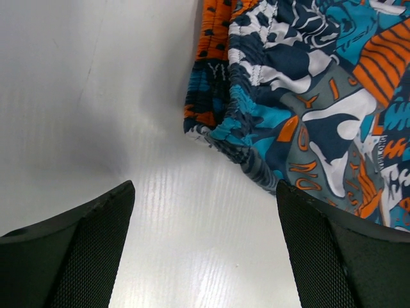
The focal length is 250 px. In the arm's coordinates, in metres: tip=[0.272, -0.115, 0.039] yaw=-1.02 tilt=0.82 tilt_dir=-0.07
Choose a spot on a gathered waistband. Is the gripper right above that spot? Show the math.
Gathered waistband: pixel (240, 109)
Going straight down, the gripper lands at: (183, 173)
Error right in the picture ≈ 0.009 m
Error up in the picture ≈ 0.046 m
Picture right, in the arm's axes = (cos(yaw), sin(yaw)) = (cos(-1.02), sin(-1.02)) = (0.523, -0.852)
Picture up, in the arm's axes = (-sin(yaw), cos(yaw)) = (0.852, 0.523)
Move = error right * picture right + error up * picture up = 0.009 * (0.523, -0.852) + 0.046 * (0.852, 0.523) = (0.044, 0.016) m
Target = tip + move = (0.272, -0.115) + (0.044, 0.016) = (0.316, -0.099) m
Distance to move = sqrt(0.044^2 + 0.016^2) = 0.047 m
Lined up (within 0.02 m)? 0.047 >= 0.02, so no
